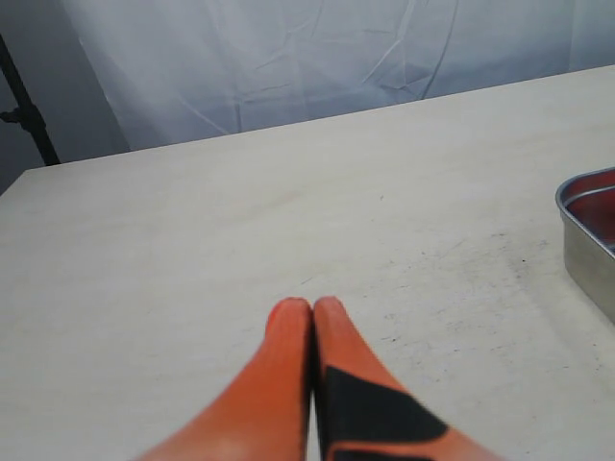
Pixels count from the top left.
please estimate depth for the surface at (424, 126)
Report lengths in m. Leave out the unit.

0.612

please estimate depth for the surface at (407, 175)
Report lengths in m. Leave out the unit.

0.516

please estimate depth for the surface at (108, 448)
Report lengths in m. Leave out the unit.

0.300

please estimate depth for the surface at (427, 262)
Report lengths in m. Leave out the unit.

0.395

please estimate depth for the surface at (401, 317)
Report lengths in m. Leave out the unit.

0.350

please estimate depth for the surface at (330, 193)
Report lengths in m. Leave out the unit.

0.510

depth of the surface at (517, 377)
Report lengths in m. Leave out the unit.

0.294

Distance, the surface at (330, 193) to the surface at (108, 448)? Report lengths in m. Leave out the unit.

0.308

